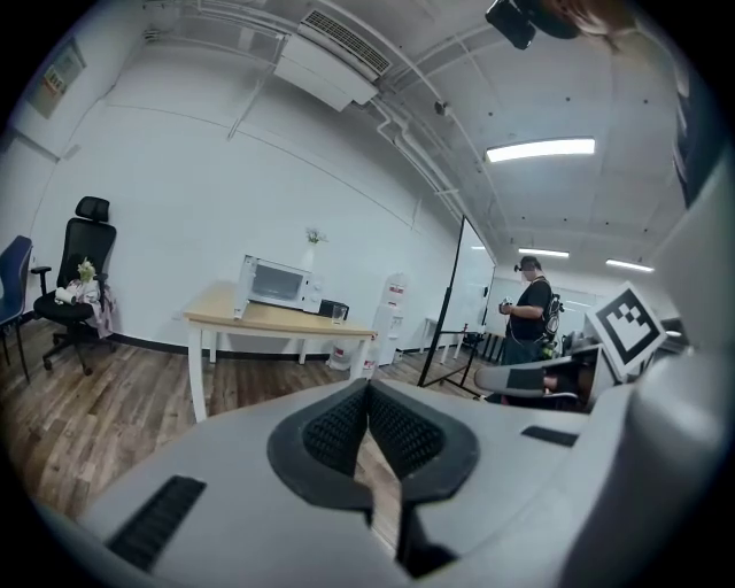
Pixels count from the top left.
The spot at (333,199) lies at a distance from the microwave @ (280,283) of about 4.3 ft.
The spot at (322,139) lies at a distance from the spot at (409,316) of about 9.6 ft.
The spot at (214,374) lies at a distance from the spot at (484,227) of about 18.9 ft.
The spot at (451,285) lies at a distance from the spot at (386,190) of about 6.1 ft.
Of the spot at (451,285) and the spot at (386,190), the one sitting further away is the spot at (386,190).
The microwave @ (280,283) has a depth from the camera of 3.3 ft.
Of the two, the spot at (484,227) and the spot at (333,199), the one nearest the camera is the spot at (333,199).
